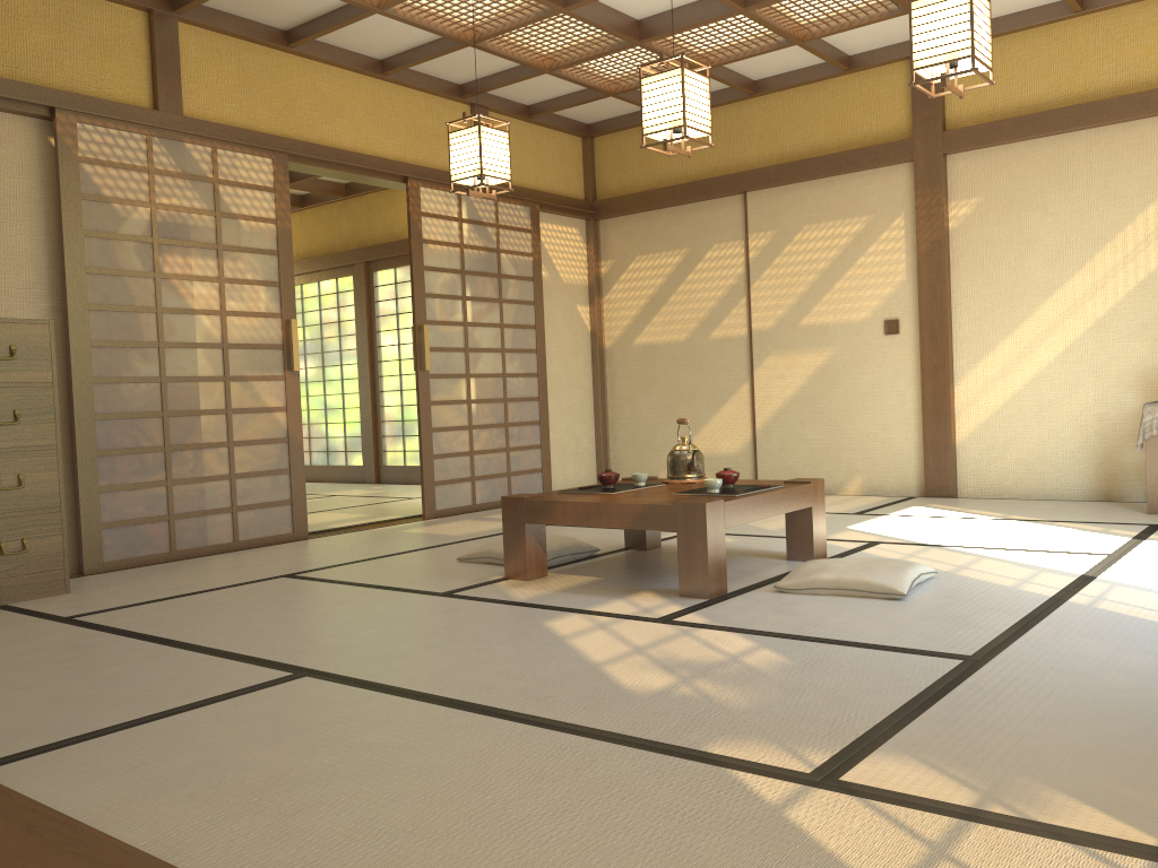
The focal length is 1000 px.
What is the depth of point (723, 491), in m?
4.12
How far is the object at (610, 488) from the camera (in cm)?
444.5
